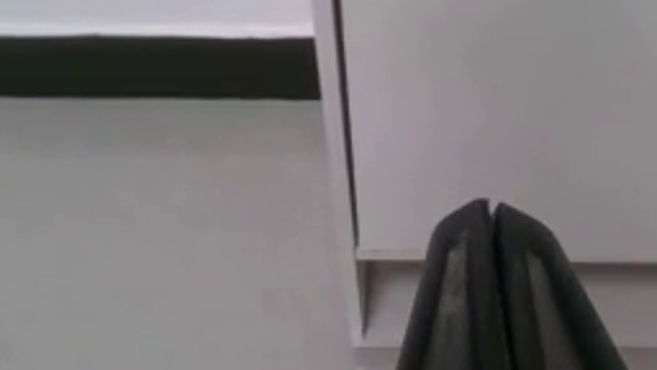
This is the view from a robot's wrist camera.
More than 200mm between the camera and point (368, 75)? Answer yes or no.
Yes
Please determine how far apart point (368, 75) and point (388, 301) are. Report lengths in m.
That's roughly 0.291m.
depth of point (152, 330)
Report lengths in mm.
Around 704mm.
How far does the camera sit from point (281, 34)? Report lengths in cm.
I'd say 79.3cm.
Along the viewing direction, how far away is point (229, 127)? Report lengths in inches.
It's 32.6in away.
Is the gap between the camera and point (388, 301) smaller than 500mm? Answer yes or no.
No
